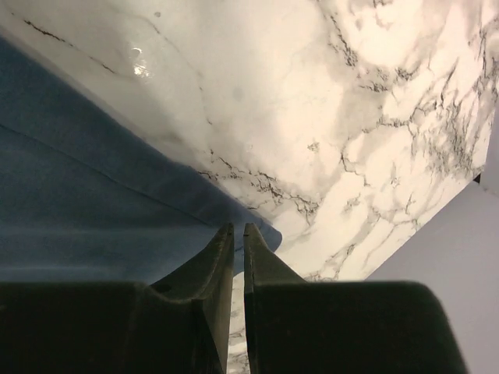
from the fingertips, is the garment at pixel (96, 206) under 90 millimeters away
Yes

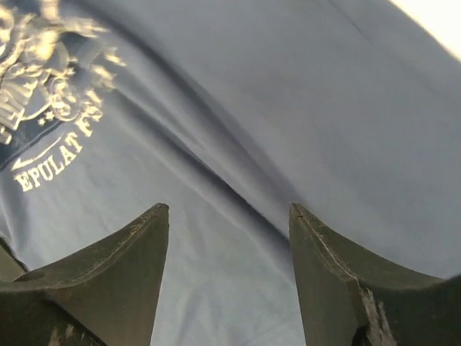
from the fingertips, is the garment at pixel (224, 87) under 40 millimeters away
No

